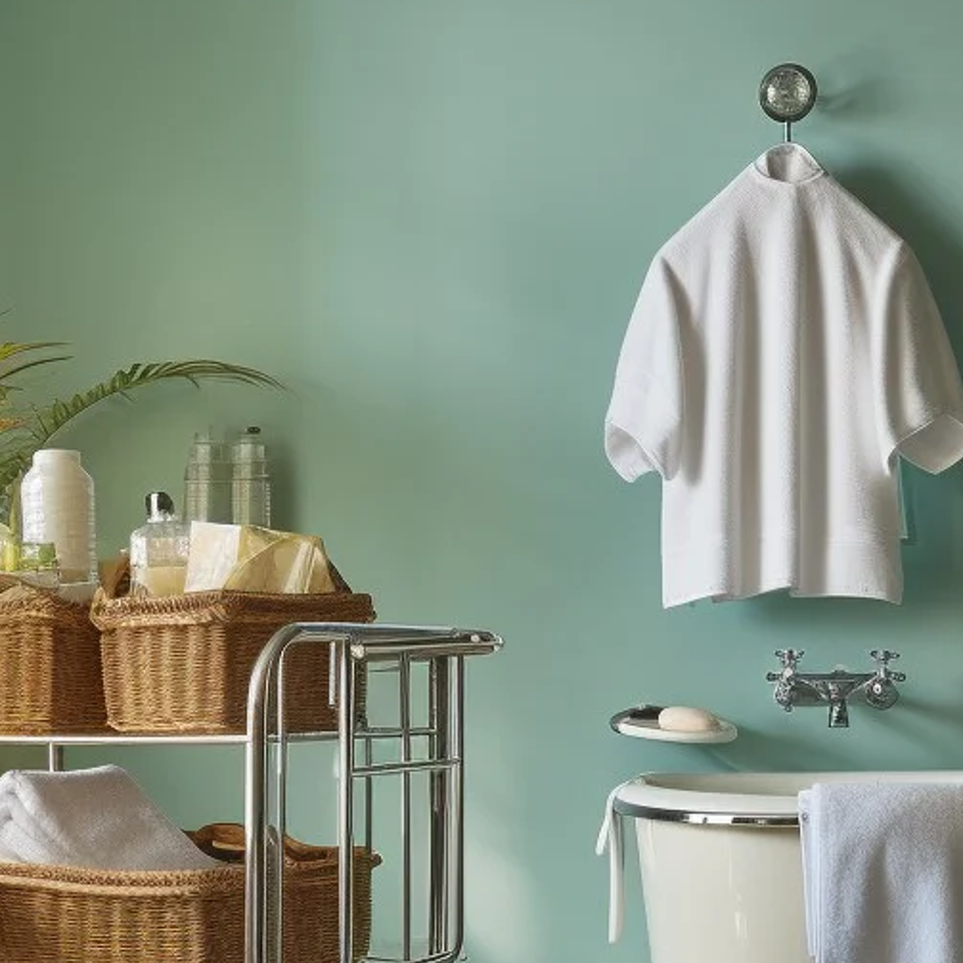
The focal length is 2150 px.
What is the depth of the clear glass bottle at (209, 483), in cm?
363.3
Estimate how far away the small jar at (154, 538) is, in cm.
238.5
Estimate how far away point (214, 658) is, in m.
2.297
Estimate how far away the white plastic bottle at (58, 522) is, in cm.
244.9
